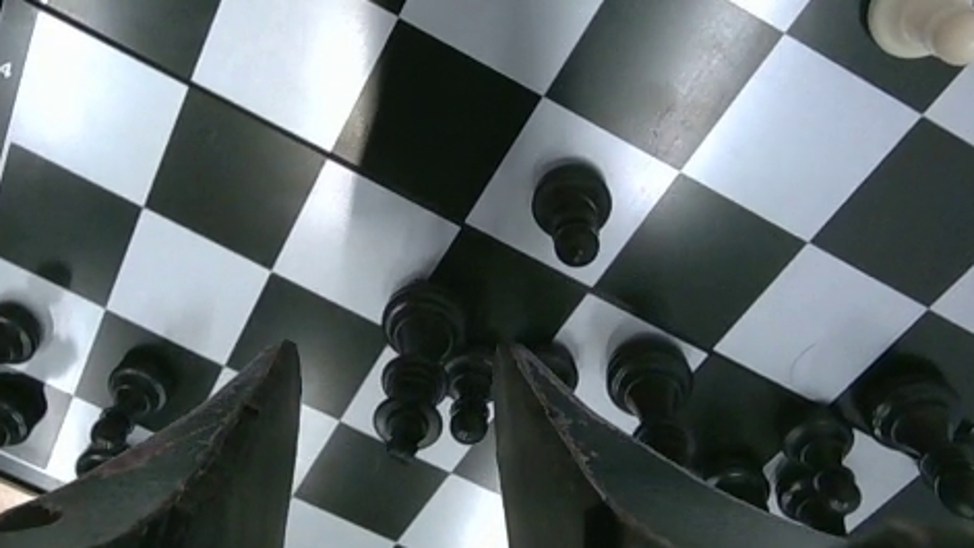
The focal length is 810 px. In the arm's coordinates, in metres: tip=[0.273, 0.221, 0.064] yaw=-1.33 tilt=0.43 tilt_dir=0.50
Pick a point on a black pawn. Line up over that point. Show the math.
Black pawn: pixel (571, 201)
Spot straight below the gripper: (415, 283)
Error right in the picture ~ 0.030 m
Error up in the picture ~ 0.023 m
Picture right, in the arm's axes = (cos(yaw), sin(yaw)) = (cos(-1.33), sin(-1.33)) = (0.238, -0.971)
Picture up, in the arm's axes = (-sin(yaw), cos(yaw)) = (0.971, 0.238)
Move = error right * picture right + error up * picture up = 0.030 * (0.238, -0.971) + 0.023 * (0.971, 0.238) = (0.029, -0.024) m
New position = tip + move = (0.273, 0.221) + (0.029, -0.024) = (0.302, 0.197) m
Length of the move = sqrt(0.029**2 + (-0.024)**2) = 0.038 m
Lined up already (within 0.02 m)? 0.038 >= 0.02, so no
